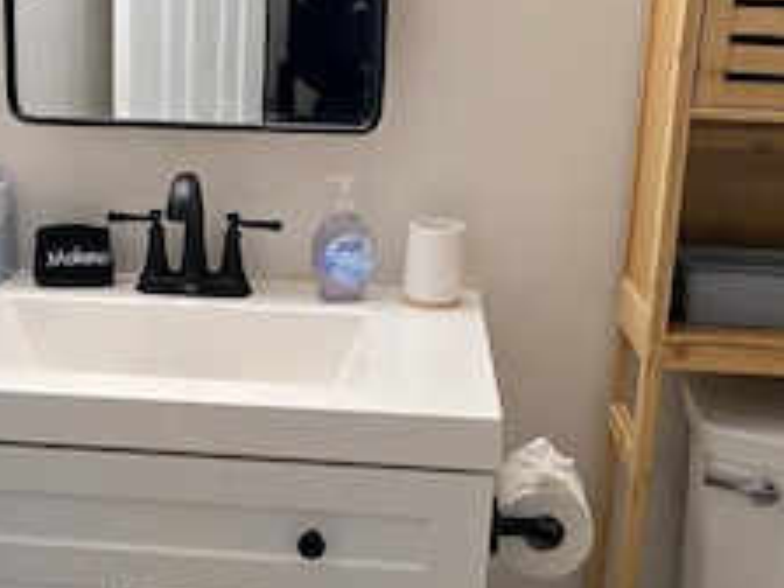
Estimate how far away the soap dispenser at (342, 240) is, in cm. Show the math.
Edges: (342, 178), (342, 303)
Actual size ≈ 17.7 cm
Apparent size = 303 - 178 = 125 px
Focal length ≈ 1230 px
Distance = focal length × actual size / apparent size = 1230 × 17.7 / 125 = 174.2 cm
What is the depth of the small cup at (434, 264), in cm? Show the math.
Edges: (434, 219), (434, 310)
Actual size ≈ 12.7 cm
Apparent size = 310 - 219 = 91 px
Distance = focal length × actual size / apparent size = 1230 × 12.7 / 91 = 171.7 cm
